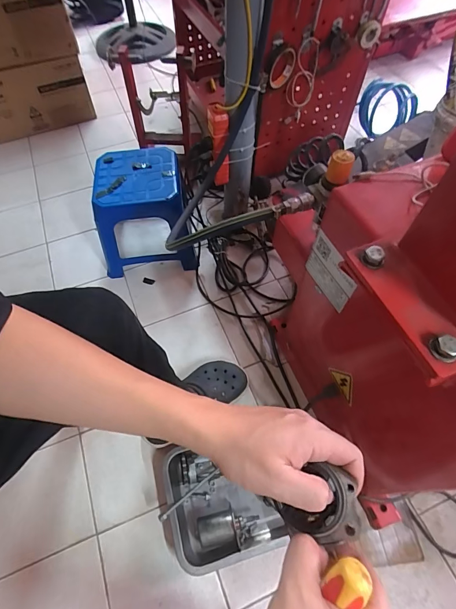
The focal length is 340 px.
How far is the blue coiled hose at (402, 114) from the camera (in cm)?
119.1
